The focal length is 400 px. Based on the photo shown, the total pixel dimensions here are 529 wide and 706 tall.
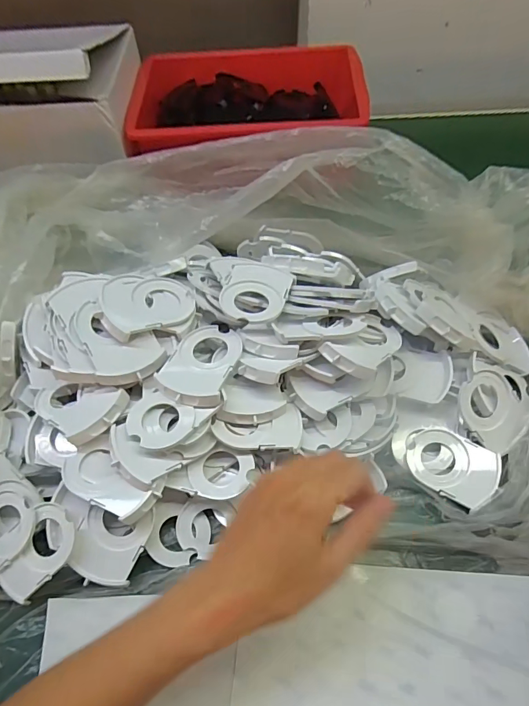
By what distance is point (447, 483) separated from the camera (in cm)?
32.0

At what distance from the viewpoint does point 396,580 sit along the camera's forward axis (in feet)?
0.907

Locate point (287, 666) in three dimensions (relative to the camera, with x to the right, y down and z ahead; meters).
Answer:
(0.016, 0.226, 0.241)

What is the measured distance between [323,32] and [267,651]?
109.3 centimetres

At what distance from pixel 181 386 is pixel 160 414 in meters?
0.030

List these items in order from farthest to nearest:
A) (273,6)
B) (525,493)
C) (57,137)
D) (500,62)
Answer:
(273,6) > (500,62) > (57,137) > (525,493)

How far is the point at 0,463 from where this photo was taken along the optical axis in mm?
319

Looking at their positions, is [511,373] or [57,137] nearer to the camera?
[511,373]

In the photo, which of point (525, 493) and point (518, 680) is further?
point (525, 493)

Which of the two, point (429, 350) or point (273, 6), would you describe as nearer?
point (429, 350)

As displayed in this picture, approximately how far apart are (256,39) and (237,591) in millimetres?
1301

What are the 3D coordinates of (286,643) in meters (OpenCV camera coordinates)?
(0.016, 0.214, 0.251)

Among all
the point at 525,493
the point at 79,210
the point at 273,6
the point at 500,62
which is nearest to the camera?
the point at 525,493

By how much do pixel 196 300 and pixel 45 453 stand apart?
0.605 feet

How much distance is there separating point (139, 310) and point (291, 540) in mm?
240

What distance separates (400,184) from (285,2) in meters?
1.043

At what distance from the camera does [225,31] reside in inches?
44.17

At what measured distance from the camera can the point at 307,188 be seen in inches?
17.39

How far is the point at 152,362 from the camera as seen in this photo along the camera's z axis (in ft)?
1.128

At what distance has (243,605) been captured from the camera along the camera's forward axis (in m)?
0.187

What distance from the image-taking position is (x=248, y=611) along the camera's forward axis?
18.7 centimetres

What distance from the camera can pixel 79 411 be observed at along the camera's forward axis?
12.92 inches

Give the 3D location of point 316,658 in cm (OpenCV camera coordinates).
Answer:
(3.8, 22.2, 24.3)
